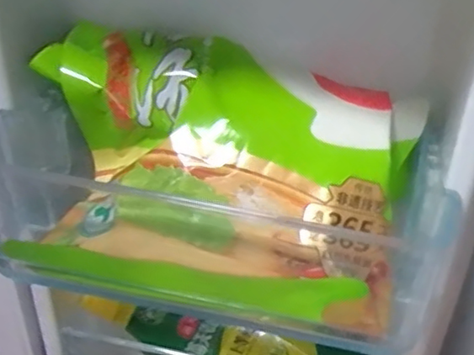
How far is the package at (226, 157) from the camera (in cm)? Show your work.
Endpoints: (29, 64), (418, 138)
Physical size ≈ 17.0 cm
Size in pixels = √((418 − 29)² + (138 − 64)²) = 396 px
Focal length ≈ 630 px
Distance = focal length × physical size ÷ size in pixels = 630 × 17.0 ÷ 396 = 27.0 cm
